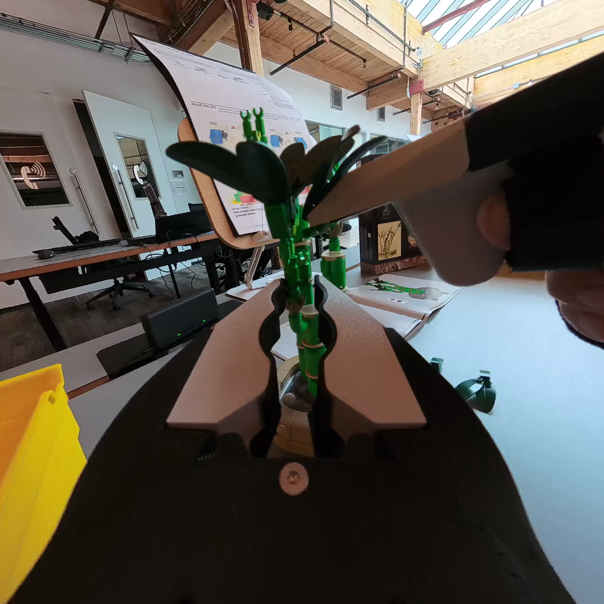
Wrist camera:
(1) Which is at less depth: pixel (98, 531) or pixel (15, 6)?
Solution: Going with pixel (98, 531).
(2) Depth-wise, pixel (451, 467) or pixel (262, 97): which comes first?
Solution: Looks like pixel (451, 467).
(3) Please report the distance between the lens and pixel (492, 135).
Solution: The depth is 72mm.
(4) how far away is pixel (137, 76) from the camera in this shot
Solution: I'd estimate 3553mm.
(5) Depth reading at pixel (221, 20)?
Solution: Roughly 2896mm.
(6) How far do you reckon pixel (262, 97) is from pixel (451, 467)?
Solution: Roughly 672mm.
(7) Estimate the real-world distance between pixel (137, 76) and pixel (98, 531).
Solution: roughly 5264mm
